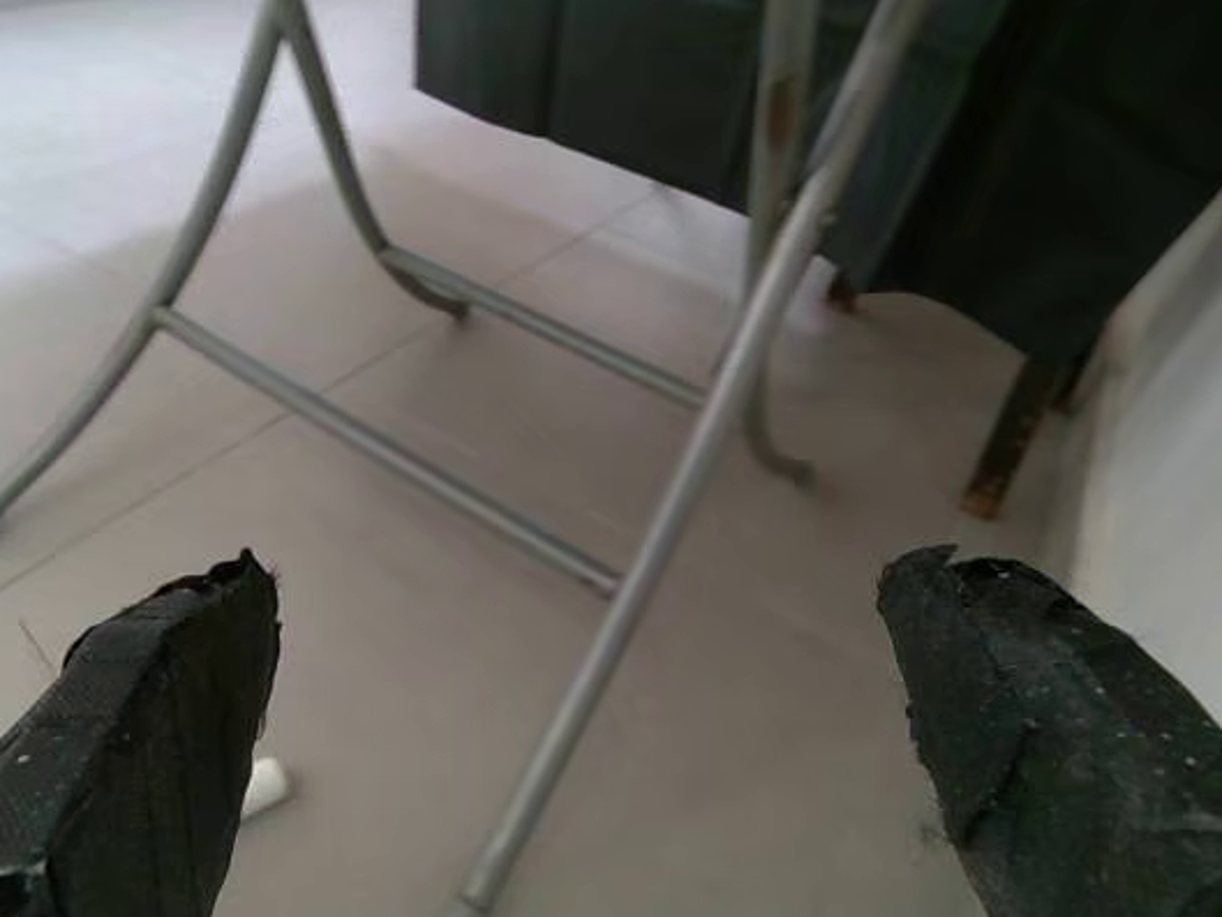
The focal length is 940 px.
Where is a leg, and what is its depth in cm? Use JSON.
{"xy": [1040, 382], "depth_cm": 85.1}
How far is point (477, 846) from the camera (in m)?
0.578
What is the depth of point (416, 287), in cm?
100.2
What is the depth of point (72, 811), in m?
0.061
